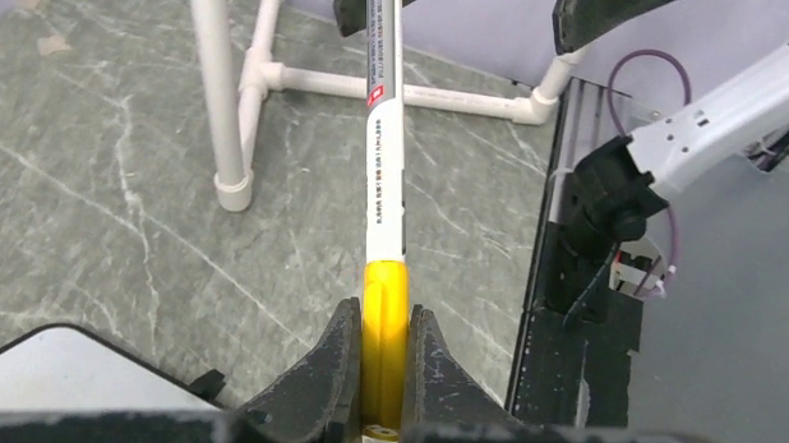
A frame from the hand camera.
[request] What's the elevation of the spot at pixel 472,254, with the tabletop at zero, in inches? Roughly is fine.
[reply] 0 inches
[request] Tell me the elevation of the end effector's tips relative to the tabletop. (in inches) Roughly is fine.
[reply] 15 inches
